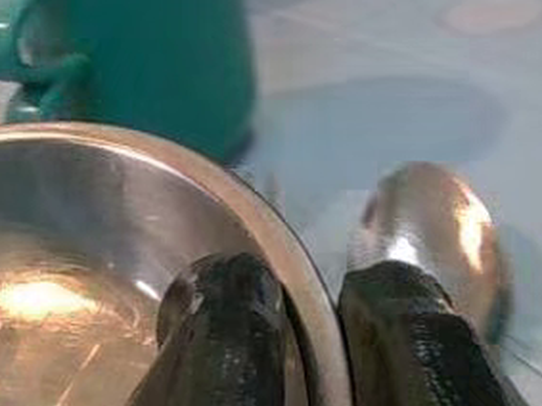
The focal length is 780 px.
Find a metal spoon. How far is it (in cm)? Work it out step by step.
Position in the image: (429, 223)
Endpoints: (368, 203), (510, 277)
Apparent size = √((510 − 368)² + (277 − 203)²) = 160 px
Physical size ≈ 4.1 cm
Distance from the camera = focal length × physical size ÷ apparent size = 780 × 4.1 ÷ 160 = 20.0 cm
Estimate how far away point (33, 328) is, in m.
0.161
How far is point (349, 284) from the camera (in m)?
0.094
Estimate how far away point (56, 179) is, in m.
0.155
